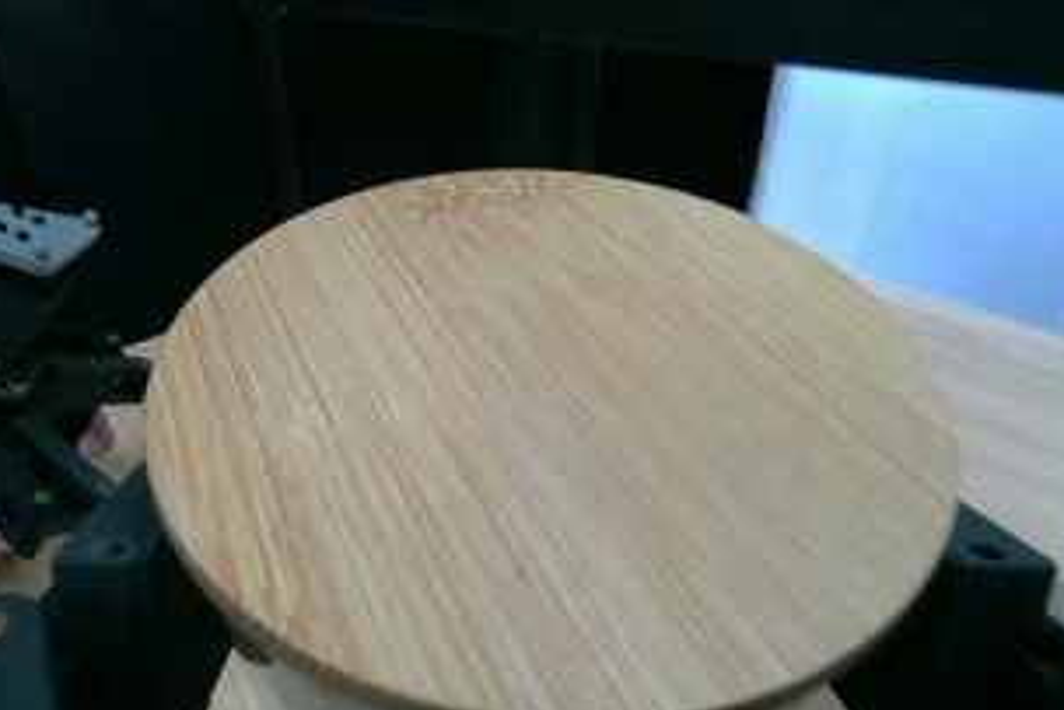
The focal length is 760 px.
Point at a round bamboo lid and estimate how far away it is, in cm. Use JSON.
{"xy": [551, 445], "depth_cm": 6.8}
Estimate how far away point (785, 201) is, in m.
1.83
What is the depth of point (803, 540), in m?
0.06
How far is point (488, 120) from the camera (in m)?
1.56
